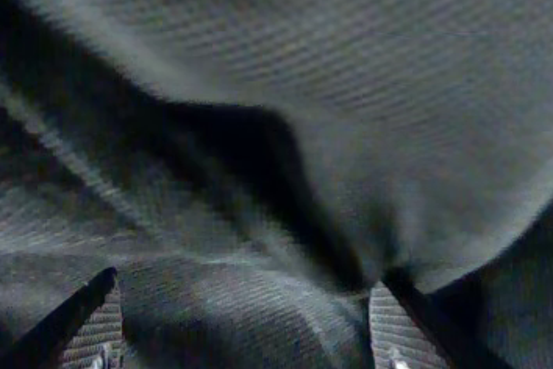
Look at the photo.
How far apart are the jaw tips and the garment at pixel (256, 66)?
Around 0.047 metres.
